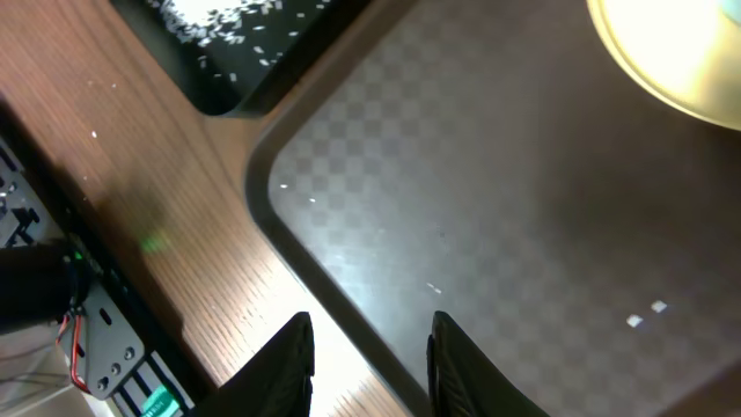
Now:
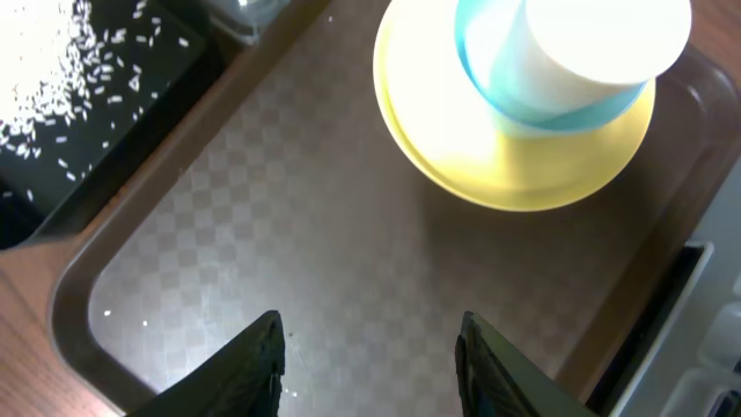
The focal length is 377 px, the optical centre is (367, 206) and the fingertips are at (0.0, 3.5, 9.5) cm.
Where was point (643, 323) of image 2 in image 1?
out of view
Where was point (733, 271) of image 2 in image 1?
out of view
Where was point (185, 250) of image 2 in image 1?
[353, 140]
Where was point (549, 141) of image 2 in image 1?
out of view
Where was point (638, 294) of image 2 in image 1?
out of view
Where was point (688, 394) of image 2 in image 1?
out of view
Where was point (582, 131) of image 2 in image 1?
out of view
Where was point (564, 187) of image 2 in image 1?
out of view
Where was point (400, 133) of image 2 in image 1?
[600, 16]
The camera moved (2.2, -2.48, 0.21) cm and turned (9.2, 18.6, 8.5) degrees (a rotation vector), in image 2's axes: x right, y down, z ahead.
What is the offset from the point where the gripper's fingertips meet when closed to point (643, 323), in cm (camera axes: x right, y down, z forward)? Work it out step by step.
Match in image 1: out of view, so can't triangulate
Estimated depth ≈ 23.2 cm
Right of the camera ≈ 17.2 cm
Down from the camera ≈ 7.3 cm
Offset = (right, down, depth) − fingertips = (17.2, 7.3, 23.2) − (0.0, 3.5, 9.5) = (17.2, 3.8, 13.7) cm
Would the fingertips close on that exact spot? no
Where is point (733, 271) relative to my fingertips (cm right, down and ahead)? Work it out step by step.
Match in image 1: out of view, so can't triangulate
Estimated depth ≈ 20.5 cm
Right of the camera ≈ 20.2 cm
Down from the camera ≈ 3.6 cm
Offset = (right, down, depth) − fingertips = (20.2, 3.6, 20.5) − (0.0, 3.5, 9.5) = (20.2, 0.1, 11.0) cm
Would the fingertips close on that exact spot? no
